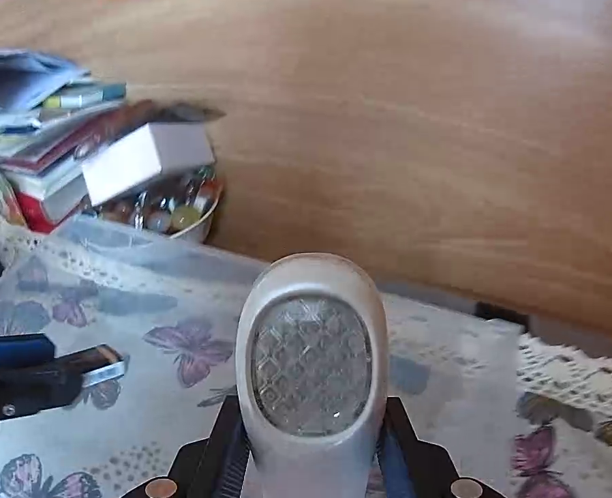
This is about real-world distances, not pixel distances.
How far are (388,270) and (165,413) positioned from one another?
0.198 meters

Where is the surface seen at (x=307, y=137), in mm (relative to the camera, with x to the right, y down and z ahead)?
(1, -79, 289)

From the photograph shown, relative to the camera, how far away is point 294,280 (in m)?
0.098

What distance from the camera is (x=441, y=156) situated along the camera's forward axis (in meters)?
0.262

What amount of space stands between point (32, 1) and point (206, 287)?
12.96 inches

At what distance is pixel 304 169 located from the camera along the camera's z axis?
30.4cm

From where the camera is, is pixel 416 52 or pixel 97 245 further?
pixel 97 245

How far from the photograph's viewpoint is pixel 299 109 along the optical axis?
0.280 metres

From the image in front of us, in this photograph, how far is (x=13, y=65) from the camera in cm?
24.7

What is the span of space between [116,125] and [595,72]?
30.3 centimetres

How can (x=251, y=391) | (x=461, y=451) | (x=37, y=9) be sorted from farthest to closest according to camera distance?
(x=37, y=9)
(x=461, y=451)
(x=251, y=391)

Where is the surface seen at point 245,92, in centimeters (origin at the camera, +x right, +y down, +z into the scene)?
(-4.3, -11.3, 28.5)

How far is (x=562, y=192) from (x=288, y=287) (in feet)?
0.751

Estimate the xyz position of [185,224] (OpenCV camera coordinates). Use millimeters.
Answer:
(-81, -18, 277)

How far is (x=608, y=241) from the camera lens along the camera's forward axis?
0.240 meters

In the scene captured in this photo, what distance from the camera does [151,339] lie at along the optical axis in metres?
0.248

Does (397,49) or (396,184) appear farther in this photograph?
(396,184)

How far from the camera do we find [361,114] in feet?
0.874

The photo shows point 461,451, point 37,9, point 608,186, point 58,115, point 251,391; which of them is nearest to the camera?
point 251,391

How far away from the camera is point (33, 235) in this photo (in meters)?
0.270

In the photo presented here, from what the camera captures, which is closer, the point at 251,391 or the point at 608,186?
the point at 251,391

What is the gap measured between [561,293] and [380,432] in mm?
243

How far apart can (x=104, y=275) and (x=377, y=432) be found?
0.749ft
